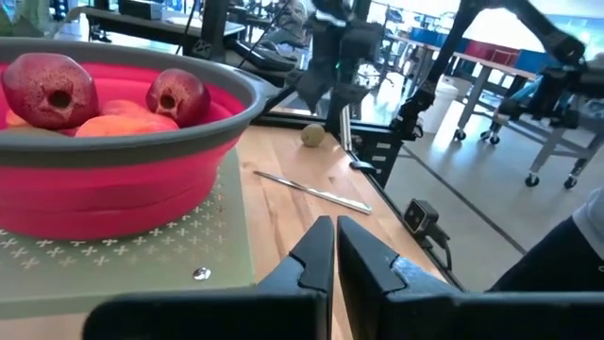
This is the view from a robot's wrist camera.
Of pixel [188, 194] and pixel [476, 37], which sits deeper in the scene?
Pixel [476, 37].

What's the camera's distance to pixel [100, 146] (cm)?
11.5 centimeters.

Which one is more distant from the lens: pixel [16, 95] or pixel [123, 173]?
Pixel [16, 95].

Which lies at a shorter distance from the camera: pixel [208, 75] or pixel [34, 281]?
Pixel [34, 281].

Determine the distance from pixel [123, 173] to pixel [476, 37]. Use cm.
472.2 centimeters.

